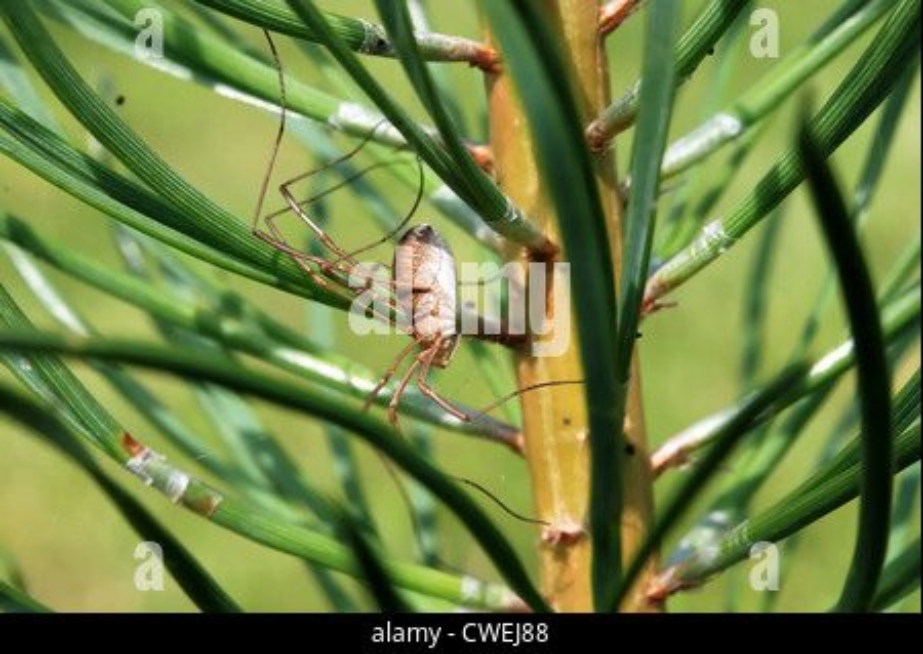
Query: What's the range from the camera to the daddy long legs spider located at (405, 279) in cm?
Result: 9.2 cm
